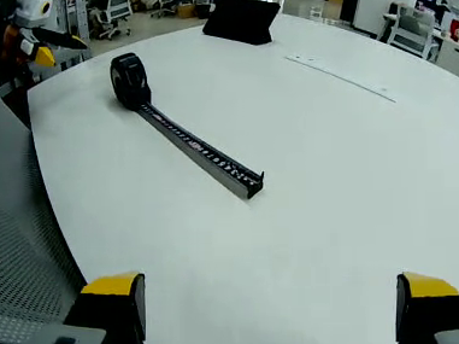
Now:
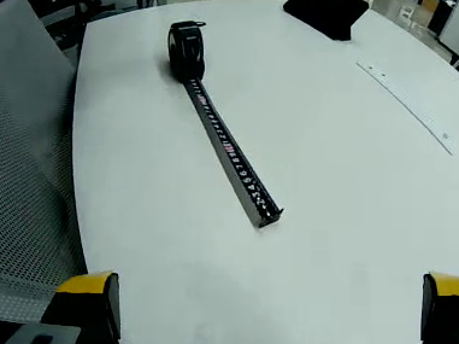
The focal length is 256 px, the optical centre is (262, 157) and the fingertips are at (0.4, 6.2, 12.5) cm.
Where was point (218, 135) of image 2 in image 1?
[182, 139]
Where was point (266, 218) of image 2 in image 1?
[251, 187]
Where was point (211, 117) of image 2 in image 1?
[170, 128]
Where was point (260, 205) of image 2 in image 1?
[242, 178]
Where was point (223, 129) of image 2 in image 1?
[184, 133]
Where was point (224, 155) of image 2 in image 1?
[192, 151]
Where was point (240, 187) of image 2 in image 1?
[216, 171]
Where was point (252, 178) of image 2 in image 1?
[225, 160]
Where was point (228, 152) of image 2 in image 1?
[195, 149]
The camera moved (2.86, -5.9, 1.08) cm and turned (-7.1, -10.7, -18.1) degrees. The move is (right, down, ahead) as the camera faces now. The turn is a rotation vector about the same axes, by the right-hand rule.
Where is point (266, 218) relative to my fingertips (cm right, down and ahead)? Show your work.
In image 1: (251, 187)
Lens distortion: small
Corrected for the turn = (251, 187) rotated by (7.1, 10.7, 18.1) degrees = (294, 158)
Shift in y = 158 - 218 = -60 px
Pixels from centre = 158 - 157 = 1 px
Depth = (focal length * move down - pixels from centre * move ahead) / shift = (256 * (-5.9) - 1 * 1.08) / (-60) = (-1510.4 - 1.08) / (-60) = -1511.48 / (-60) = 25.2 cm
Right of the camera = (x - centre x) * depth / focal length = (266 - 262) * 25.2 / 256 = 0.4 cm
Down from the camera = (y - centre y) * depth / focal length = (218 - 157) * 25.2 / 256 = 6.0 cm
Offset = (right, down, depth) - fingertips = (0.4, 6.0, 25.2) - (0.4, 6.2, 12.5) = (0.0, -0.2, 12.7) cm
Would the fingertips close on that exact spot? no
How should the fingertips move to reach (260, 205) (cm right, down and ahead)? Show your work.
In image 1: (242, 178)
Lens distortion: small
Corrected for the turn = (242, 178) rotated by (7.1, 10.7, 18.1) degrees = (289, 147)
Shift in y = 147 - 205 = -58 px
Pixels from centre = 147 - 157 = -10 px
Depth = (focal length * move down - pixels from centre * move ahead) / shift = (256 * (-5.9) - (-10) * 1.08) / (-58) = (-1510.4 - (-10.8)) / (-58) = -1499.6 / (-58) = 25.9 cm
Right of the camera = (x - centre x) * depth / focal length = (260 - 262) * 25.9 / 256 = -0.2 cm
Down from the camera = (y - centre y) * depth / focal length = (205 - 157) * 25.9 / 256 = 4.9 cm
Offset = (right, down, depth) - fingertips = (-0.2, 4.9, 25.9) - (0.4, 6.2, 12.5) = (-0.6, -1.3, 13.4) cm
Would the fingertips close on that exact spot? no
